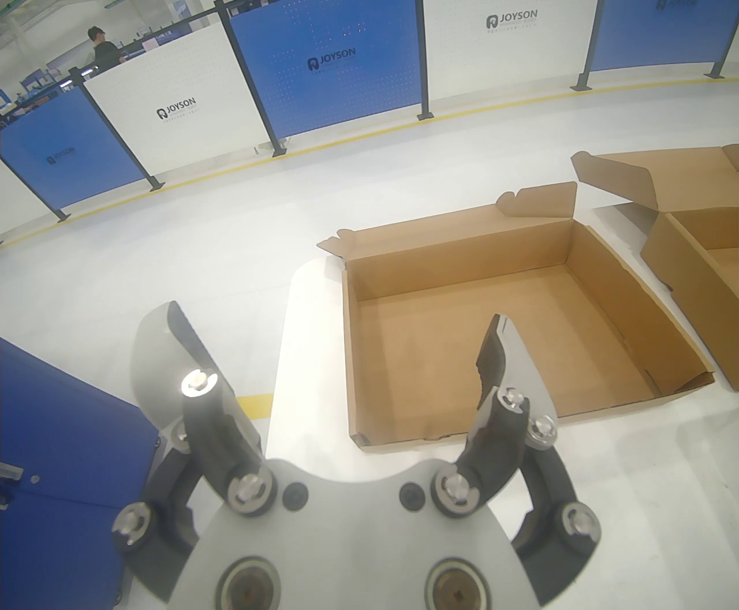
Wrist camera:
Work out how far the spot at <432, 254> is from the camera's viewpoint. About 37.7 centimeters.
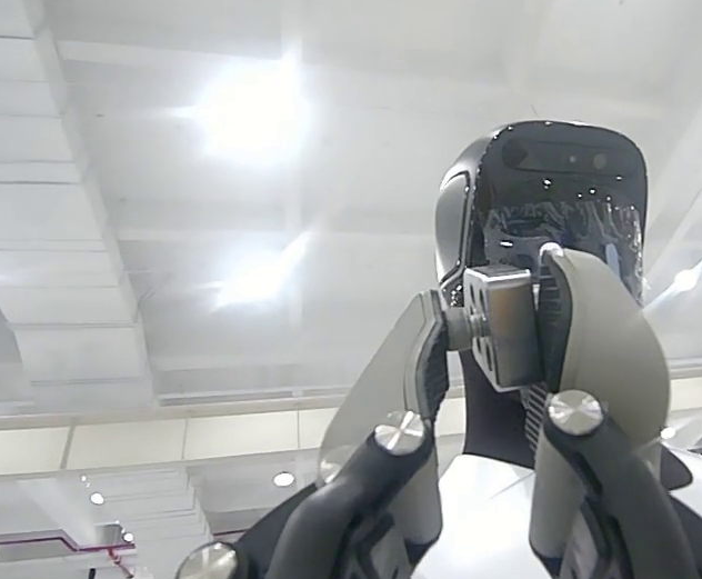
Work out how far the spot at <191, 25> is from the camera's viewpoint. About 319.5 centimeters.
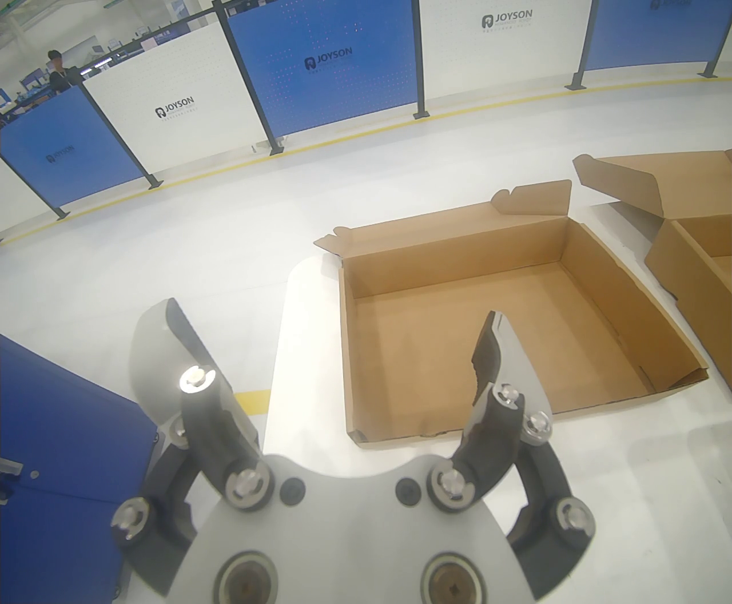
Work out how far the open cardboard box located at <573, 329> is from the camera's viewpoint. About 31.8 centimeters.
